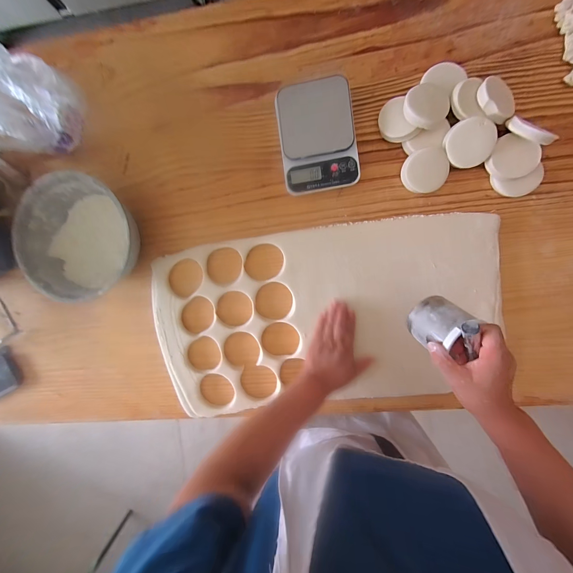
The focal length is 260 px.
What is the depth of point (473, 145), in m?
0.43
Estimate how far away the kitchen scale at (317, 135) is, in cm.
46.8
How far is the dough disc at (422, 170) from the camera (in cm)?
46.3
